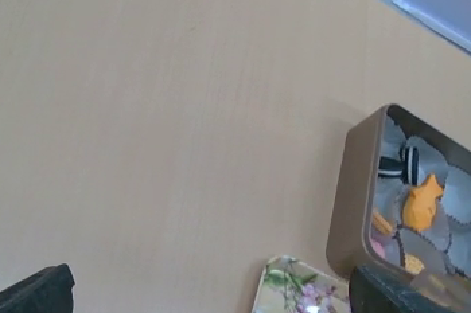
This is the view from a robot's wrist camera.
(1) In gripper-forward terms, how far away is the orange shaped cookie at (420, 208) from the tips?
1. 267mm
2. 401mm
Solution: 1
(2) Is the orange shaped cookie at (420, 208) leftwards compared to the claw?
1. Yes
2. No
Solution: 2
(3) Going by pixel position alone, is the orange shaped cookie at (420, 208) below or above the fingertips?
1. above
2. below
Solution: 1
